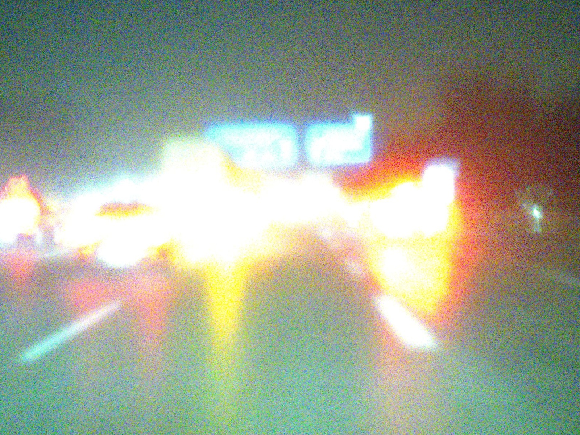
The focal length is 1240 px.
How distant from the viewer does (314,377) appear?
10.5 m

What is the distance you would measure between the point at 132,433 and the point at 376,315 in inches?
320

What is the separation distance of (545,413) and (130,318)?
299 inches

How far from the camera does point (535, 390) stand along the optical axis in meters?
9.94

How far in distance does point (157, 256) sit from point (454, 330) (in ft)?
28.2

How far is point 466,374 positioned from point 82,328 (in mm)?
5167

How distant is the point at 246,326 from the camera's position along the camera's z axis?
14.2m

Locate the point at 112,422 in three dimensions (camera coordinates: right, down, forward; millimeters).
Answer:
(-1186, 1367, 8344)

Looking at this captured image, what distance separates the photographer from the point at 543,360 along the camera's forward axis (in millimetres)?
11754

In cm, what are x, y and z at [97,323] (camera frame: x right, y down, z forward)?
(-225, 123, 1458)

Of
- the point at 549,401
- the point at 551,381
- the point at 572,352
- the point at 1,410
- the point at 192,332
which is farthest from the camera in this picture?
the point at 192,332

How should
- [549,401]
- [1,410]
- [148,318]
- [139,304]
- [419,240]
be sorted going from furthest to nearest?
[419,240] > [139,304] > [148,318] > [549,401] > [1,410]

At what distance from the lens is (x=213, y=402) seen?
921 cm

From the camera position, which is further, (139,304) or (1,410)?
(139,304)

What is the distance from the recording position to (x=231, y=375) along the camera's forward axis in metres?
10.7

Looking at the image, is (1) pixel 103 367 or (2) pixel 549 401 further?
(1) pixel 103 367

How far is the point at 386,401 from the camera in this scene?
9207 mm

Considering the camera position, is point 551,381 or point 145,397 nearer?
point 145,397

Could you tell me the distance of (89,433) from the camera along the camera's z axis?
7973 mm

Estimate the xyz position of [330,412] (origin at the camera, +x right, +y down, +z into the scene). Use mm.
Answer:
(287, 1382, 8876)

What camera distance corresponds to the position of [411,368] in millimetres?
11098

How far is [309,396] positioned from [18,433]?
232 cm

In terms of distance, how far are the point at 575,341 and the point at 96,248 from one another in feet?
34.2
